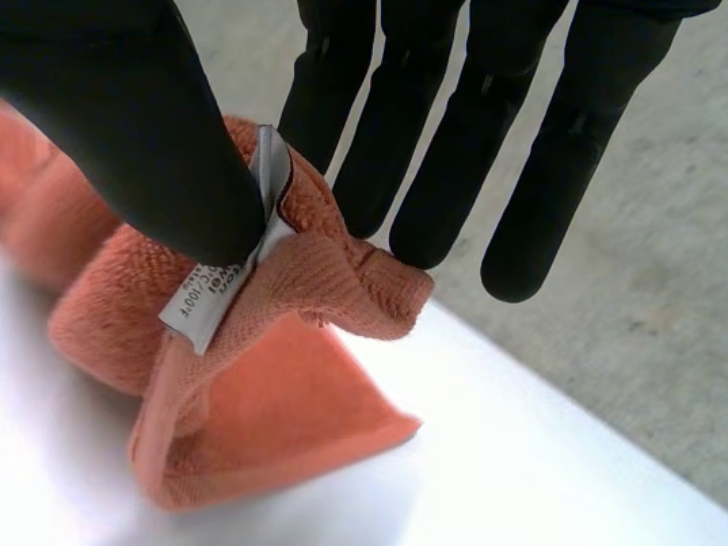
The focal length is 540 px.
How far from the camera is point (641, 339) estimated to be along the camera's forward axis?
555 mm

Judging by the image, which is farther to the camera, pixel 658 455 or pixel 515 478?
pixel 658 455

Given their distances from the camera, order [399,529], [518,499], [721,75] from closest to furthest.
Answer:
[399,529] → [518,499] → [721,75]

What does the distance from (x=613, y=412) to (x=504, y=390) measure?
160 mm

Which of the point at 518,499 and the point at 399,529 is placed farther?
the point at 518,499

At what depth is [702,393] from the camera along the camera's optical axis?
540mm

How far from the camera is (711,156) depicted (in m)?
0.519

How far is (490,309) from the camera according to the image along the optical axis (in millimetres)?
608

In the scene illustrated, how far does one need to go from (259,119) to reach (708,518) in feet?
2.144

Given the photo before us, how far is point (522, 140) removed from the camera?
57.6 cm

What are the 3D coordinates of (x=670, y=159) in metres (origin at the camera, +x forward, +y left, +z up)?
(0.531, -0.300, 0.111)

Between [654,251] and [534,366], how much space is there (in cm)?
17.0

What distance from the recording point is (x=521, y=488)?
0.371 m

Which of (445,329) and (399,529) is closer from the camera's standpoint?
(399,529)

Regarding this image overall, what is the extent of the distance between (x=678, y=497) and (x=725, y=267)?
0.225 meters

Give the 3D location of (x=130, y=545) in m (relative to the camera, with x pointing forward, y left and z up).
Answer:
(0.195, 0.088, -0.103)

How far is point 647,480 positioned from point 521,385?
0.141 metres

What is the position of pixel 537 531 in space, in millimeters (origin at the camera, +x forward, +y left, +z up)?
(337, -110, -164)

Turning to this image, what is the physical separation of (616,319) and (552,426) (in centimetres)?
15.0

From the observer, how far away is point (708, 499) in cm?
54.5

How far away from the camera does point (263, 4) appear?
2.177 ft

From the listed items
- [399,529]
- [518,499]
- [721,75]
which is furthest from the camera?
[721,75]

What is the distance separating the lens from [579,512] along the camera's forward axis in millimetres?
385
